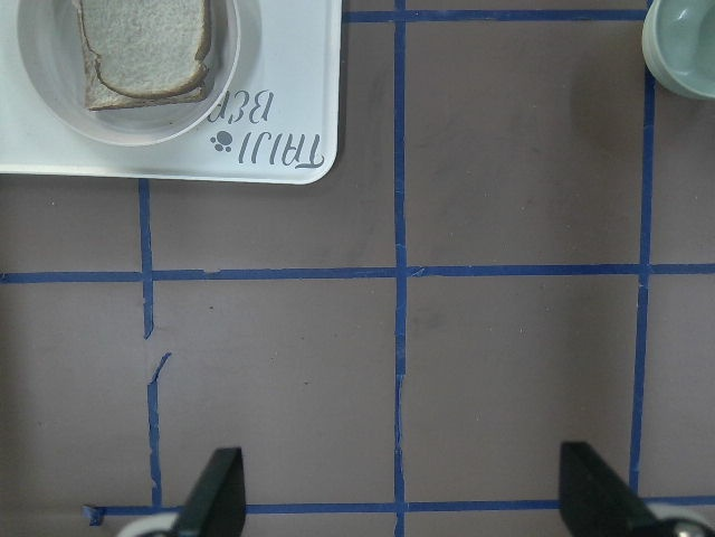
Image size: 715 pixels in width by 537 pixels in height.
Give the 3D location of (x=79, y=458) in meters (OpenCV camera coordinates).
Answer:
(-0.279, 0.189, 0.517)

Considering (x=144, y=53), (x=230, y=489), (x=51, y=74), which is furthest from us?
(x=51, y=74)

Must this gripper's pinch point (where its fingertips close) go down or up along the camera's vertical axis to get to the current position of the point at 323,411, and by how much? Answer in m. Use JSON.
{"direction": "down", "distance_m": 0.084}

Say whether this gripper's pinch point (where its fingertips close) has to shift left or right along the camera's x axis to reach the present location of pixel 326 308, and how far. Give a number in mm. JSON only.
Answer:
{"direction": "left", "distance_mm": 44}

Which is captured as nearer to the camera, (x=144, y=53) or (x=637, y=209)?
(x=144, y=53)

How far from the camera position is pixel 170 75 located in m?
0.45

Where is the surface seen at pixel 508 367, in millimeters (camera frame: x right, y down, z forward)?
(147, 98, 514)

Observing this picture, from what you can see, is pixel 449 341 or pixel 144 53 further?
pixel 449 341

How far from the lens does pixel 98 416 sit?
0.51 meters

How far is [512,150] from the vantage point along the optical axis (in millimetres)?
494

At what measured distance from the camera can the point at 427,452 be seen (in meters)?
0.52

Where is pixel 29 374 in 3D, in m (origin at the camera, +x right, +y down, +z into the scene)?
(-0.324, 0.103, 0.507)

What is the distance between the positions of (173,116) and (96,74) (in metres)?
0.07

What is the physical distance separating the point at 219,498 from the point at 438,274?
401 mm

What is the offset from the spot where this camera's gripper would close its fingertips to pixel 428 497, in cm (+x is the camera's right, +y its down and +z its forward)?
(5.8, 17.4, 36.6)

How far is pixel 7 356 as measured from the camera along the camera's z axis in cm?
50.5

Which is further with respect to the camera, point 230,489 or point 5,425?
point 5,425

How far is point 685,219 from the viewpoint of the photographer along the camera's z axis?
1.644 ft

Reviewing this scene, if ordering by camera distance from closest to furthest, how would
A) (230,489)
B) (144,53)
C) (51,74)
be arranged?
(230,489), (144,53), (51,74)

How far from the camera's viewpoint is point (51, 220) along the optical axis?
49.5 cm

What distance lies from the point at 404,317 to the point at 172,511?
307 mm

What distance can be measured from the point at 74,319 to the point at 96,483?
0.553 ft

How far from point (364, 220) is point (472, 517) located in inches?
12.58

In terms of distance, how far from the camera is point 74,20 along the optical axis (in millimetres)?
476

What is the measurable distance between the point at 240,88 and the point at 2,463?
441 millimetres

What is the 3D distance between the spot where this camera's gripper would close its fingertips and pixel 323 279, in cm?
35.0

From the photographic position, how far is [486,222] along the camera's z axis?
0.50 metres
